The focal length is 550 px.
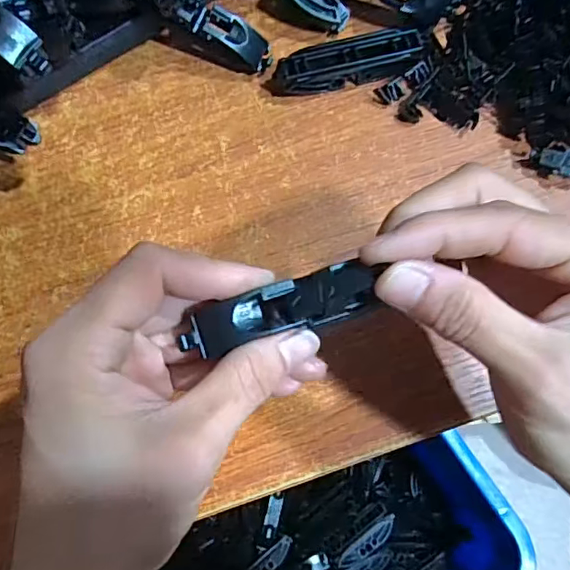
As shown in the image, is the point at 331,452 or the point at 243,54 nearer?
the point at 331,452

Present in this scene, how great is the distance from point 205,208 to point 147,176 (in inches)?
1.36

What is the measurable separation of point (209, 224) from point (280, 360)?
0.117 metres

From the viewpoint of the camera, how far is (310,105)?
29.0 centimetres

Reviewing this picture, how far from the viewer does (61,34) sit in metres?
0.242

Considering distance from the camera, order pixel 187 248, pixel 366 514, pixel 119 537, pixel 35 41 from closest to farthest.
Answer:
pixel 119 537
pixel 35 41
pixel 187 248
pixel 366 514

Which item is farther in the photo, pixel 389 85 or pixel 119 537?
pixel 389 85

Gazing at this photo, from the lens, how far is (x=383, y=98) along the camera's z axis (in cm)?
28.7

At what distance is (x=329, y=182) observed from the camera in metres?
0.278

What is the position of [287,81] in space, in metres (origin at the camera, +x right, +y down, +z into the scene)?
(0.001, -0.104, 0.279)

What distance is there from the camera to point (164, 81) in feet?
0.966

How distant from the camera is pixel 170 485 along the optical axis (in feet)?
0.485

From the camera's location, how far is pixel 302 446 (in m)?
0.241

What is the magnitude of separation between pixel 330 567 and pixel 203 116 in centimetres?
48.9

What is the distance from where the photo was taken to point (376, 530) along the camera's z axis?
1.919ft

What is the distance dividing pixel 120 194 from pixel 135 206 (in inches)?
0.41

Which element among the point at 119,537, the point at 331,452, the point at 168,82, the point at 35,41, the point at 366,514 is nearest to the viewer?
the point at 119,537

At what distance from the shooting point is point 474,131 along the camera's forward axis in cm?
28.6

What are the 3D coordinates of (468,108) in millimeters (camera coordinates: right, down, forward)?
(95, -92, 284)

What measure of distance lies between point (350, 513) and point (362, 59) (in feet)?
1.560

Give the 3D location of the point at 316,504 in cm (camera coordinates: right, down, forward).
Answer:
(3.4, 23.6, 58.9)

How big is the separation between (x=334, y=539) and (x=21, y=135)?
1.662 feet
